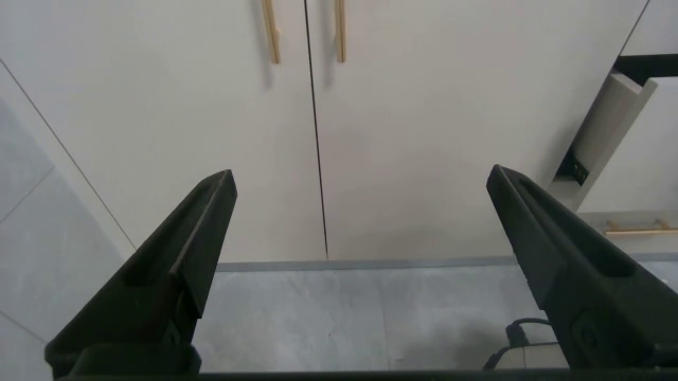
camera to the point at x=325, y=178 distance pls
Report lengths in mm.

522 mm.

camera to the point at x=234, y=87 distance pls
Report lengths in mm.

420 mm.

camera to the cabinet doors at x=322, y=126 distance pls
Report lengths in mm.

460 mm.

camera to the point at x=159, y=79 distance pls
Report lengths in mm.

412 mm.

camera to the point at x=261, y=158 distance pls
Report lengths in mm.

493 mm.

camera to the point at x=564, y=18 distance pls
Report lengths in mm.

379 mm.

